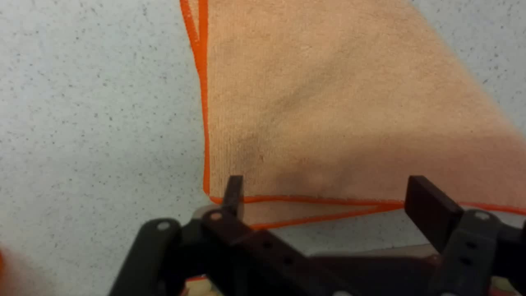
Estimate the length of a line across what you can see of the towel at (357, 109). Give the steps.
Real size ≈ 20.6 cm
Endpoints: (202, 109), (499, 109)
Size in pixels = 499 - 202 = 297 px
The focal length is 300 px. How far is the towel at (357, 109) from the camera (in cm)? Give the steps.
Distance = focal length * real size / size in pixels = 300 * 20.6 / 297 = 20.8 cm
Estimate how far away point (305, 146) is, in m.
0.22
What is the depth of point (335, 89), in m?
0.20
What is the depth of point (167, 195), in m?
0.23
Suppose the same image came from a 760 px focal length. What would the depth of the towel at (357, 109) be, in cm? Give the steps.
Distance = focal length * real size / size in pixels = 760 * 20.6 / 297 = 52.7 cm
